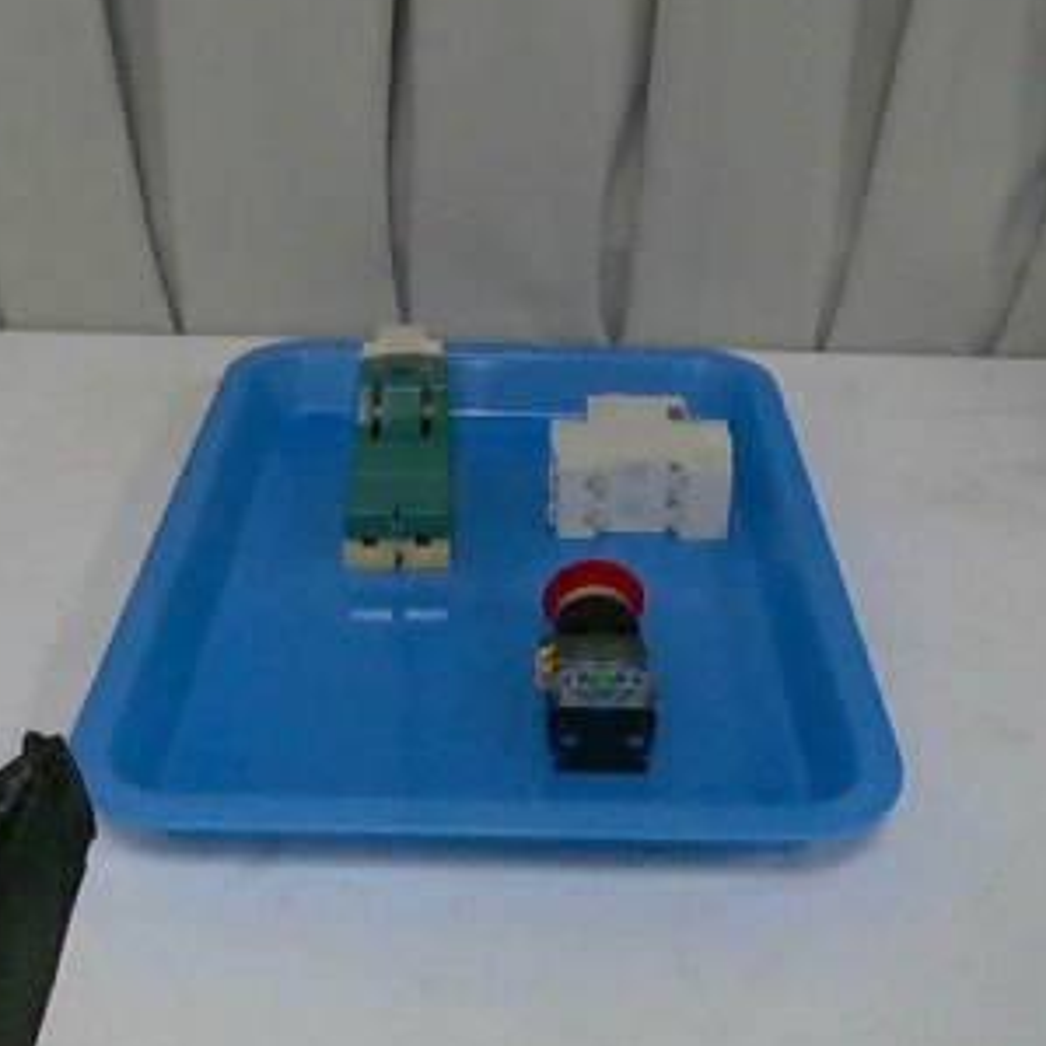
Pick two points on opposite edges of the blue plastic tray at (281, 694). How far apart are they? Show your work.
True size ≈ 26.1 cm
Edge pixels: (137, 586), (847, 602)
Apparent size = √((847 − 137)² + (602 − 586)²) = 710 px
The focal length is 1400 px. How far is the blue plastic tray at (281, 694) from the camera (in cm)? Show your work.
Distance from the camera = focal length × true size / apparent size = 1400 × 26.1 / 710 = 51.5 cm
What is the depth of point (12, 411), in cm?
69.2
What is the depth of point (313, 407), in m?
0.691
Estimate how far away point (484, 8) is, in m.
0.639
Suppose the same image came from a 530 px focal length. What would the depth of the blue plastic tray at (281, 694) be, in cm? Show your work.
Distance from the camera = focal length × true size / apparent size = 530 × 26.1 / 710 = 19.5 cm
